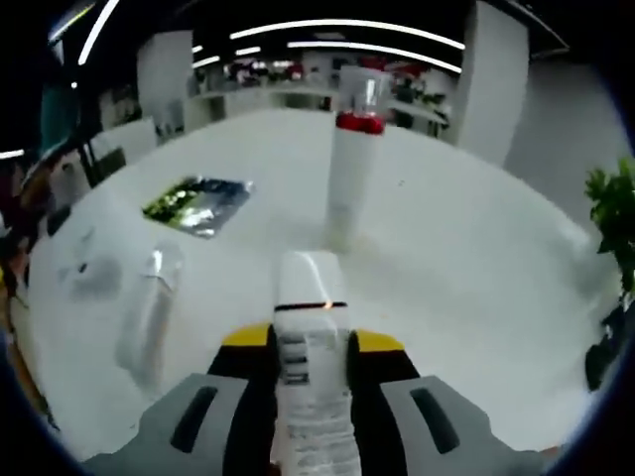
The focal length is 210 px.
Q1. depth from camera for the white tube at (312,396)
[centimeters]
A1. approximately 7.2 centimeters

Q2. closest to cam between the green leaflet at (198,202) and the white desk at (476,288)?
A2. the white desk

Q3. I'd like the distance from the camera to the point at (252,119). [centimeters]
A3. approximately 70.5 centimeters

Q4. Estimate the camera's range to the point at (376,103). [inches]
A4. approximately 5.2 inches

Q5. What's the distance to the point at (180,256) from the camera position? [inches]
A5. approximately 7.7 inches

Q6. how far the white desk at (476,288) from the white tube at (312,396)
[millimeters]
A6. approximately 213 millimeters

